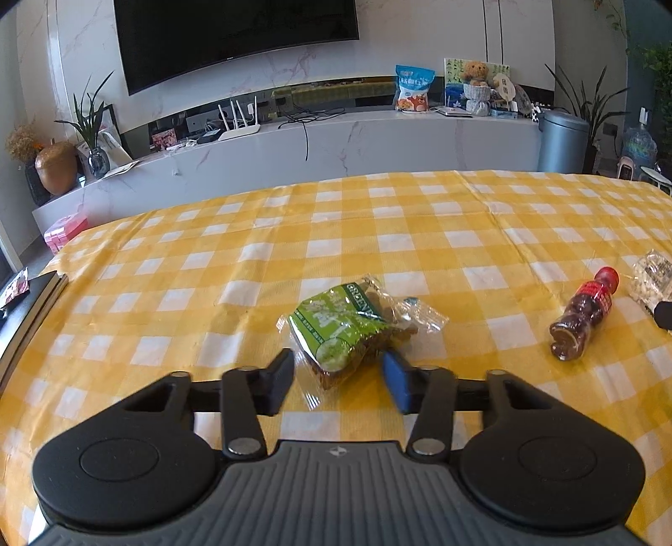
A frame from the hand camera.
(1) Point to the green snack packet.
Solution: (x=336, y=331)
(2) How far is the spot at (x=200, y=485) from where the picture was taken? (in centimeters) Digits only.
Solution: 4.7
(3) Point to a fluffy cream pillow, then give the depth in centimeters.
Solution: Not in frame.
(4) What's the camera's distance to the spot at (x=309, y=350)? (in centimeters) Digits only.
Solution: 15.6
